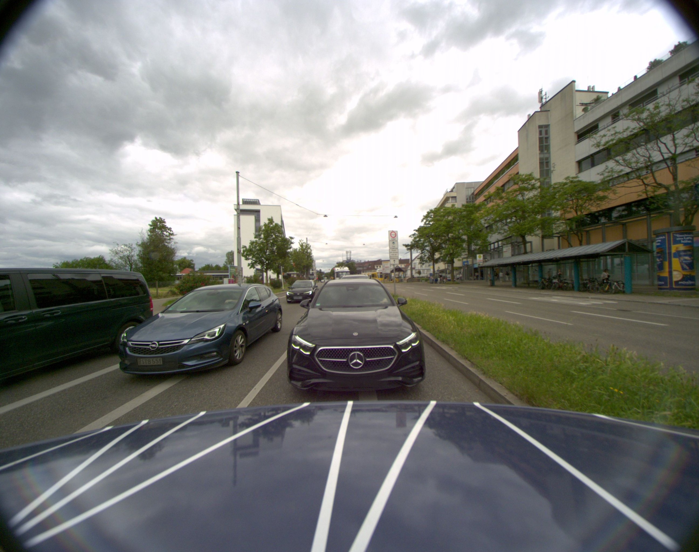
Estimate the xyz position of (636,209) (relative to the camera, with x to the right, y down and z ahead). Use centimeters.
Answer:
(3279, -800, 2814)

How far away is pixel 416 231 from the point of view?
44.3 meters

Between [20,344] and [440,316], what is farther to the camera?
[440,316]

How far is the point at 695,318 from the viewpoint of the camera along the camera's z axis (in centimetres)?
960

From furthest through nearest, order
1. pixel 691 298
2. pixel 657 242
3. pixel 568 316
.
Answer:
pixel 657 242
pixel 691 298
pixel 568 316

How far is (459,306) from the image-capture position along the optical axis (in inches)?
536

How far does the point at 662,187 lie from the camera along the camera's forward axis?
2177cm

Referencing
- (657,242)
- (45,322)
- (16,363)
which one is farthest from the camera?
(657,242)

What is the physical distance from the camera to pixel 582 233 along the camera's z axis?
2351cm

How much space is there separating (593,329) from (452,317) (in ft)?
16.2

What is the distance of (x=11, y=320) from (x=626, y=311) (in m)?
19.8

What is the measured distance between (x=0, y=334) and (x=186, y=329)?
7.44 ft

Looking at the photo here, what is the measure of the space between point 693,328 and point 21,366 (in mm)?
16717

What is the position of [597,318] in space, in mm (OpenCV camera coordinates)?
(9703, 1579, 9644)

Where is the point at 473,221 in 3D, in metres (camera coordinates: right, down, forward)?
(18.18, -8.51, 36.52)

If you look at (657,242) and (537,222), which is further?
(537,222)

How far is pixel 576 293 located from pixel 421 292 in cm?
1170

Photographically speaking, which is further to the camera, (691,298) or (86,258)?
(86,258)

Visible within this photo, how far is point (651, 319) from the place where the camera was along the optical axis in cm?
962

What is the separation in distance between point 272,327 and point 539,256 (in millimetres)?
25029

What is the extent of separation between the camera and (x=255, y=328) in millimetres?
5325

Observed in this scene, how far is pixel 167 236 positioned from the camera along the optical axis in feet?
172

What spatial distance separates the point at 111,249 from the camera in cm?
4369
